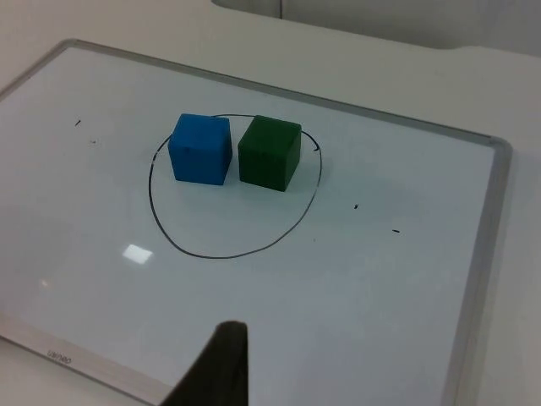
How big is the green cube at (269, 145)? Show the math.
Real size ≈ 6.7 cm
Edge pixels: (261, 185), (276, 119)
Size in the image = sqrt((276 - 261)^2 + (185 - 119)^2) = 68 px
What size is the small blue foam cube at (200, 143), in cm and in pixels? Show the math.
Real size ≈ 6.5 cm
Edge pixels: (196, 181), (203, 116)
Size in the image = sqrt((203 - 196)^2 + (181 - 116)^2) = 65 px
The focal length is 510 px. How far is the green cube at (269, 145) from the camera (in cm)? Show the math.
Distance = focal length * real size / size in the image = 510 * 6.7 / 68 = 50.2 cm
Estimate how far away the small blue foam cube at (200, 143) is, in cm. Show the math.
Distance = focal length * real size / size in the image = 510 * 6.5 / 65 = 51.0 cm
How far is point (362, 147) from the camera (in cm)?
56.0
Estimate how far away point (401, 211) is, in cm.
49.8
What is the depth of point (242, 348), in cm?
10.2
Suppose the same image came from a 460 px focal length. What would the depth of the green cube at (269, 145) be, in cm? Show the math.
Distance = focal length * real size / size in the image = 460 * 6.7 / 68 = 45.3 cm
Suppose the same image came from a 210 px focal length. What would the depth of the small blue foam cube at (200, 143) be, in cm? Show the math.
Distance = focal length * real size / size in the image = 210 * 6.5 / 65 = 21.0 cm
